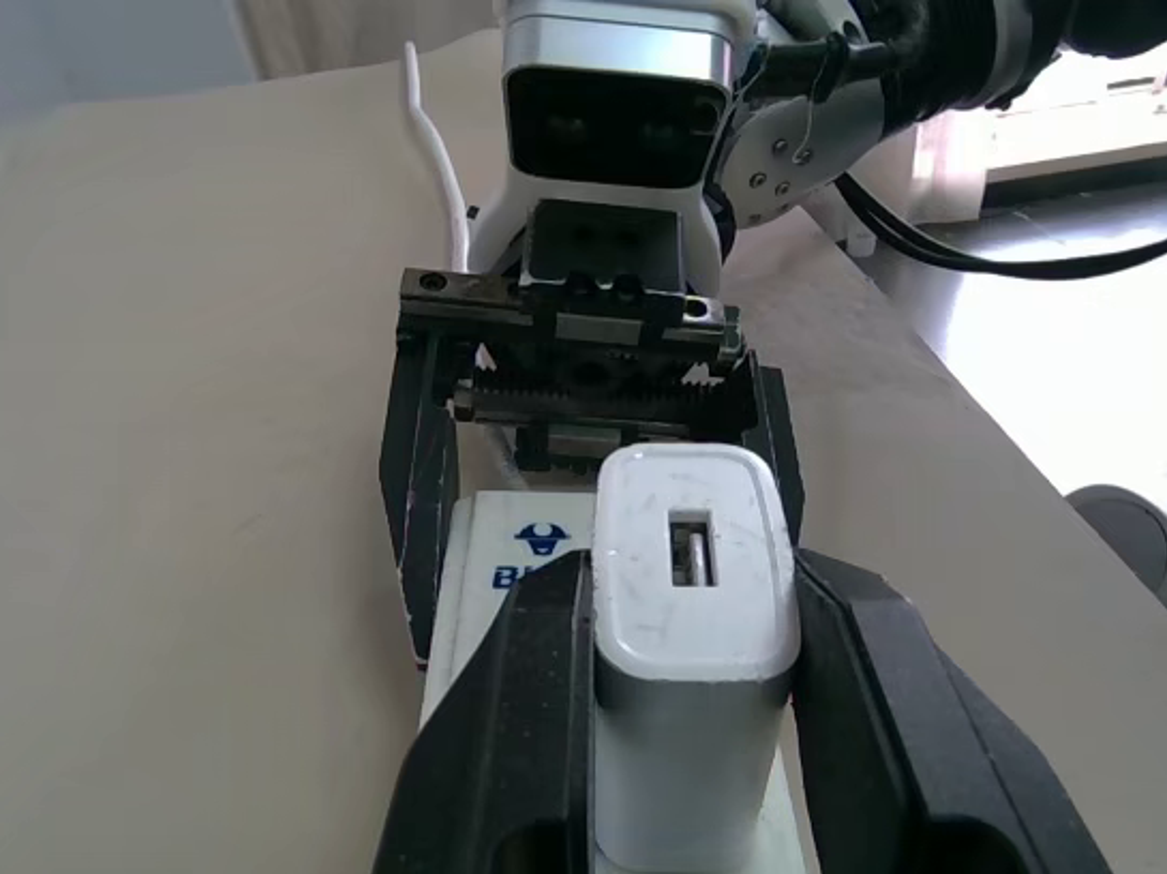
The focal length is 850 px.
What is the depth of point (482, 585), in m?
0.157
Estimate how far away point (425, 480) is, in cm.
17.6
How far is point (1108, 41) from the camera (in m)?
0.269
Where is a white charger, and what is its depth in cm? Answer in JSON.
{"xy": [694, 624], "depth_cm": 9.0}
